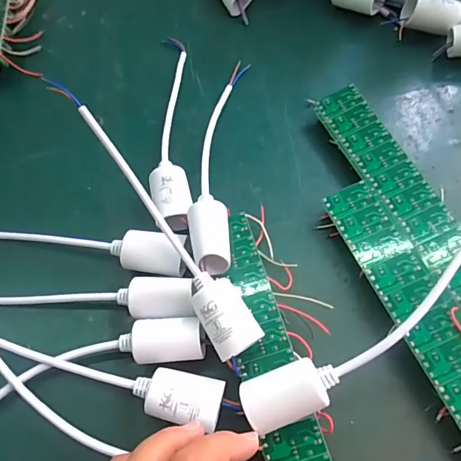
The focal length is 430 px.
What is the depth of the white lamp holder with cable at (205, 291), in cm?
27.0
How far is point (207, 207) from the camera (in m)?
0.311
